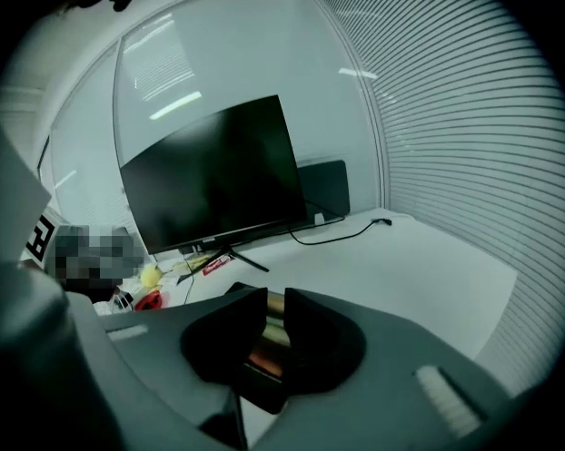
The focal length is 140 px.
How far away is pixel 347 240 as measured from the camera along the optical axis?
1.430 ft

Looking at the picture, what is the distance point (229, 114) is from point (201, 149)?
0.131 metres

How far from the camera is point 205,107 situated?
0.422 meters

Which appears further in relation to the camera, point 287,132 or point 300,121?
point 300,121

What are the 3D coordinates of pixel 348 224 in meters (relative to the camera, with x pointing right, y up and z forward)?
(0.277, 0.004, 0.546)

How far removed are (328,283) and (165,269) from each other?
632mm

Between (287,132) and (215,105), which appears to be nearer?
(287,132)

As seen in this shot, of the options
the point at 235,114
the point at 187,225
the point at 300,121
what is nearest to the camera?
the point at 235,114

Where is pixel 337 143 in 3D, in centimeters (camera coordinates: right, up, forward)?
(24.1, 35.7, 52.6)

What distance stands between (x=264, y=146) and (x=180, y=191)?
0.303 m

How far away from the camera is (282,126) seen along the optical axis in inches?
13.24

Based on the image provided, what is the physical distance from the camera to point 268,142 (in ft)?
1.141

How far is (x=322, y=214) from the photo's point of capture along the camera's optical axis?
0.583 m

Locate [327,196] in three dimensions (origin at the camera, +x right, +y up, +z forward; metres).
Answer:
(0.190, 0.123, 0.560)

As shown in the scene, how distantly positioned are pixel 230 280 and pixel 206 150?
0.390 m

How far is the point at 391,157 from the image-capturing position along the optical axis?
0.501 m

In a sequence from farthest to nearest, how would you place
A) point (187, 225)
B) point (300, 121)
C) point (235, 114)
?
point (300, 121) > point (187, 225) > point (235, 114)

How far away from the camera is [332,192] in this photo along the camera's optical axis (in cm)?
55.7

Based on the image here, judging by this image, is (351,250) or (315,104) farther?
(315,104)

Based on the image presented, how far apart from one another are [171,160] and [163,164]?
38mm

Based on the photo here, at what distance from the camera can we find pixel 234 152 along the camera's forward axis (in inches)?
13.89

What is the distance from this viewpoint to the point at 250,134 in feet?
1.113

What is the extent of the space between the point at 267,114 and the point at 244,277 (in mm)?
467
